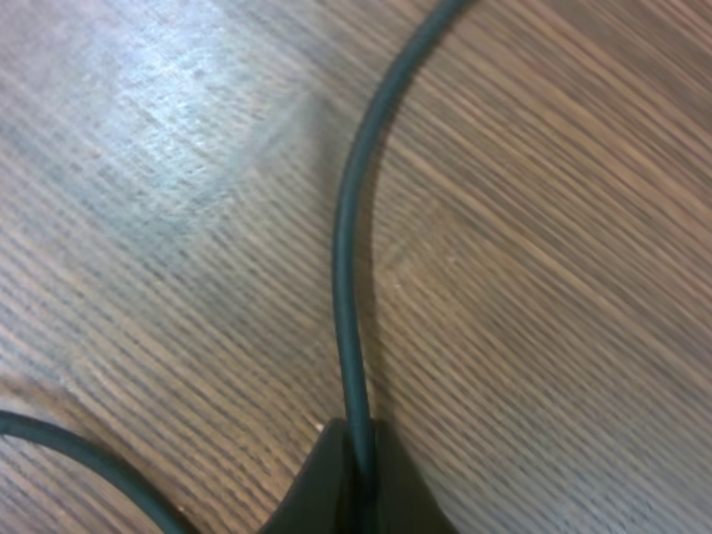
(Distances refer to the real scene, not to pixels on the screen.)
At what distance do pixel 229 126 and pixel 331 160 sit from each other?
0.075 feet

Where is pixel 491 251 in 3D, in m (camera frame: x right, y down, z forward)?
(0.029, -0.003, 0.102)

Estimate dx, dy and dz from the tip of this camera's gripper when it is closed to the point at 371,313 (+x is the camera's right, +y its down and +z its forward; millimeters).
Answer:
(2, -25, 6)

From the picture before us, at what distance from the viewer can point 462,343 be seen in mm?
101

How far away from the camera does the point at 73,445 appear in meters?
0.098

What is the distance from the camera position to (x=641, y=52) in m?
0.104

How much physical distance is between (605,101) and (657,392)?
0.064 meters

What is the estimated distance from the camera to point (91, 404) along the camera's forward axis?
0.325 ft

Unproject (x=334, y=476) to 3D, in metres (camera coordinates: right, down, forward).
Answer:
(-0.003, 0.030, 0.069)

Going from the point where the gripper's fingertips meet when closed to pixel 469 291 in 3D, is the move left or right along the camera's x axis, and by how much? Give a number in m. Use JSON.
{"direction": "right", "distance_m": 0.023}

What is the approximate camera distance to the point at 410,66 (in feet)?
0.339

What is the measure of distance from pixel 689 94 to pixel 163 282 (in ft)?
0.397

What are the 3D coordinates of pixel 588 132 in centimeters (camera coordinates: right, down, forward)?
(5.1, -2.9, 10.3)

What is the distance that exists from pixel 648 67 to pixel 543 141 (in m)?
0.029

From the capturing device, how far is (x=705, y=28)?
0.105m

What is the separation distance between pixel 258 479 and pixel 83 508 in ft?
0.118

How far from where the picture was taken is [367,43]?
4.08 inches

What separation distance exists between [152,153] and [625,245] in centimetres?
10.3

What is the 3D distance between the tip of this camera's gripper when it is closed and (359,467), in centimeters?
0.6

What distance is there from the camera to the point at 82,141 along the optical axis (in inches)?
4.00

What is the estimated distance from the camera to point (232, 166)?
4.01 inches
